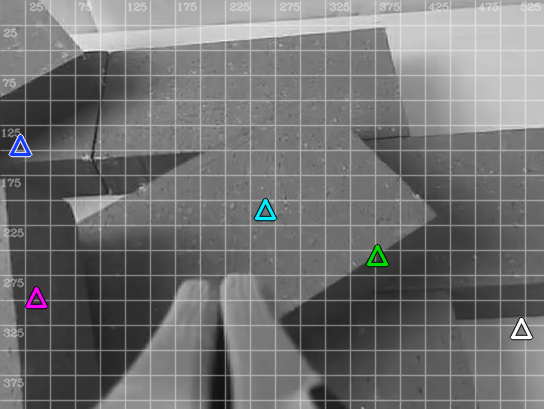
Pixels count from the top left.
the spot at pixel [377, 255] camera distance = 14 inches
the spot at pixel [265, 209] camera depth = 15 inches
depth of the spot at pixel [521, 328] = 17 inches
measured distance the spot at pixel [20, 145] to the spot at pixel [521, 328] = 15 inches
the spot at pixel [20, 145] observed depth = 19 inches
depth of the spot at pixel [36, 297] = 12 inches
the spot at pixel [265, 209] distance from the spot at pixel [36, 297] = 6 inches
